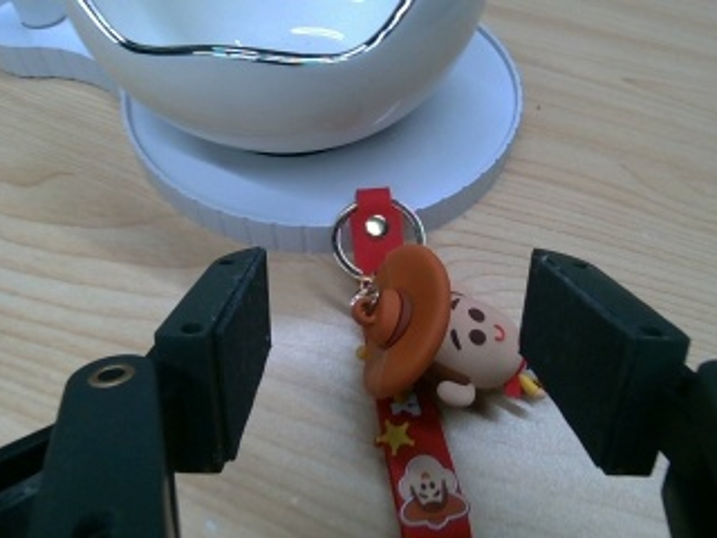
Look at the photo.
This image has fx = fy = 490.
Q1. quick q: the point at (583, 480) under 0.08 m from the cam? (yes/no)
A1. no

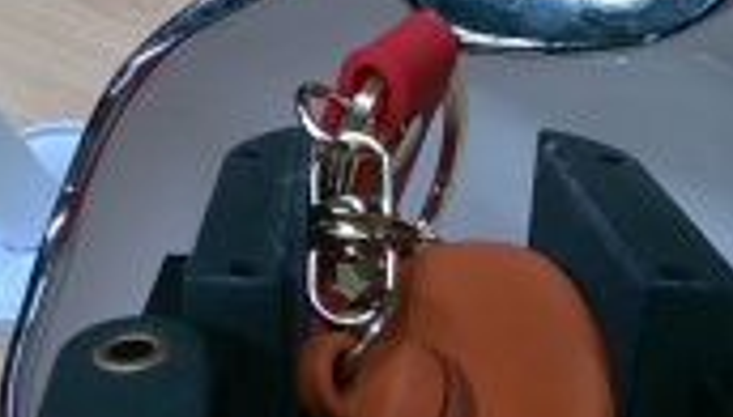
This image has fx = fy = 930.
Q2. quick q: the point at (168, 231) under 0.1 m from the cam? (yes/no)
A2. no

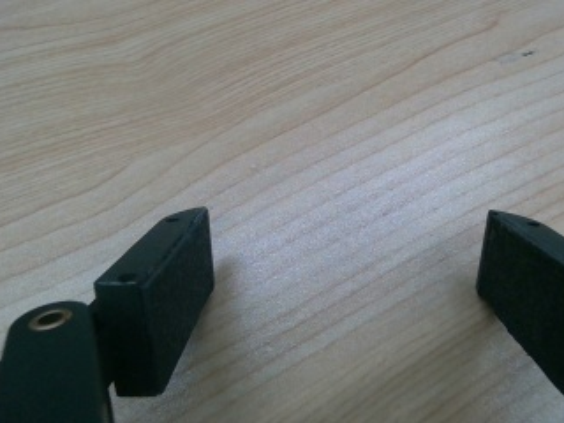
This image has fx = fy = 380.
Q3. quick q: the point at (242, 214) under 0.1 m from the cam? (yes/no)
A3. no

